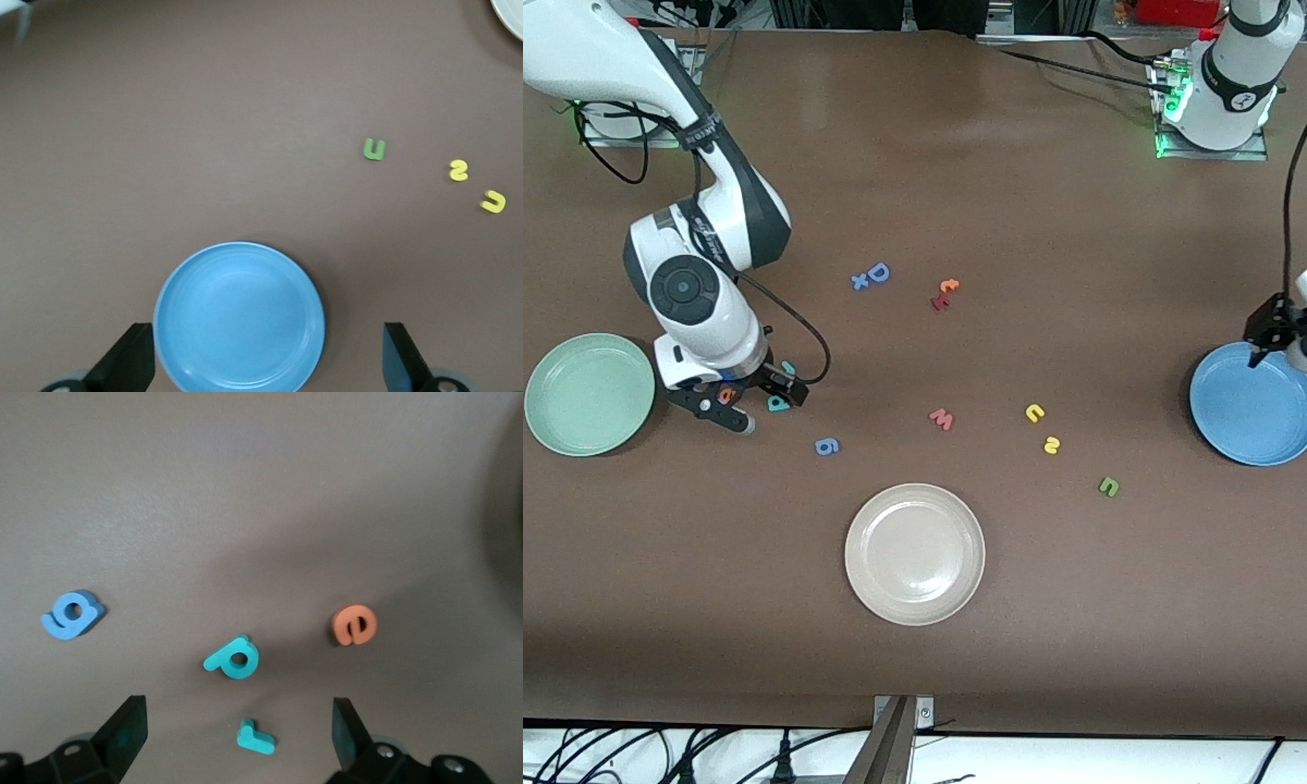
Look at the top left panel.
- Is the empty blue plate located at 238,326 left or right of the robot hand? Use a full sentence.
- The side of the gripper that the empty blue plate located at 238,326 is on is the left.
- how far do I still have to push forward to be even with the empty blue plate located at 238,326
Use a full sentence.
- Looking down the gripper's axis, the fingertips are behind the empty blue plate located at 238,326 by 0.291m.
